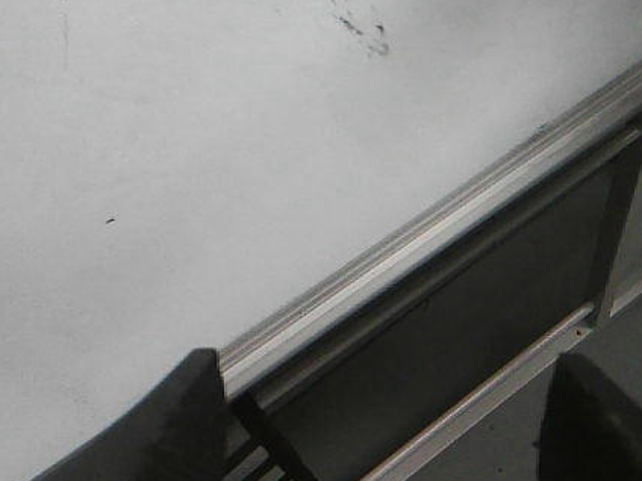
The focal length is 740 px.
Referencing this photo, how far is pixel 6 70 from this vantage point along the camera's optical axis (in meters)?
0.239

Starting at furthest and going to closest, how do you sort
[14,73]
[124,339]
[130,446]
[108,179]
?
[124,339], [108,179], [14,73], [130,446]

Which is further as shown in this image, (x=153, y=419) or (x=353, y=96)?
(x=353, y=96)

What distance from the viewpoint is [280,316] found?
30.5 centimetres

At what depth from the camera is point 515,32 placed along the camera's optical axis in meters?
0.302

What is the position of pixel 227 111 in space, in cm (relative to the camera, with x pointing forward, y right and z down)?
(27.0, -3.3, -4.7)

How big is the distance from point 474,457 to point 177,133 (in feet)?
3.178

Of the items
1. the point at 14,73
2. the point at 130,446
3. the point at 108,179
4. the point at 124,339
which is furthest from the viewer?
the point at 124,339

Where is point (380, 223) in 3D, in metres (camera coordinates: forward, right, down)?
(0.309, 0.025, -0.007)

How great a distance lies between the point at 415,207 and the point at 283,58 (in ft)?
0.282

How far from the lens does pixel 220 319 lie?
29.5 cm

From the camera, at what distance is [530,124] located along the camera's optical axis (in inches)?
12.62

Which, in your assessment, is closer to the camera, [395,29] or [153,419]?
[153,419]

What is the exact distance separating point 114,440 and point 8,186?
0.185m

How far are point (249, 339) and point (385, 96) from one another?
11.0cm

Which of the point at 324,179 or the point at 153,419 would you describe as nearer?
the point at 153,419

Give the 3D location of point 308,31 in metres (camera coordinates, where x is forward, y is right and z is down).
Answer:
(0.271, -0.005, -0.077)

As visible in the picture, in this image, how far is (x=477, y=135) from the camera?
1.024 feet

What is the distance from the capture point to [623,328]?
3.836 feet

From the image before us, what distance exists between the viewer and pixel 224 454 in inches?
4.64

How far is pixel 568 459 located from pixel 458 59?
223 millimetres

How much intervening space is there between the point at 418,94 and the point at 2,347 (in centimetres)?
17.6

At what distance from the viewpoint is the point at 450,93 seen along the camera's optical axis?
301 millimetres
